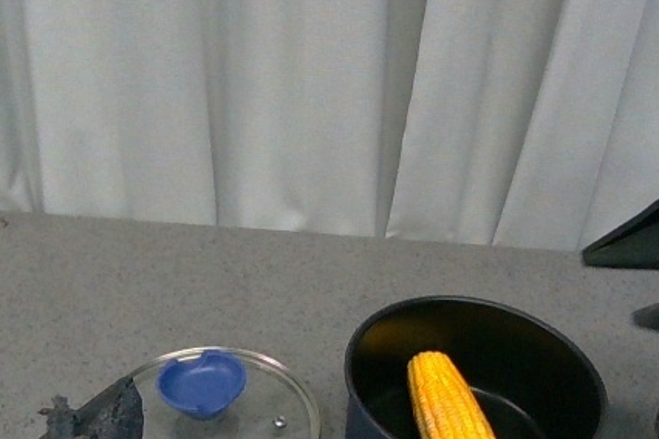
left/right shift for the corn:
65 mm right
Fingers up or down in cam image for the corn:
down
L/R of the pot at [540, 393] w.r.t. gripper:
right
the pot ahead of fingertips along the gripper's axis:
279 mm
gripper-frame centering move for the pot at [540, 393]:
141 mm right / 230 mm down
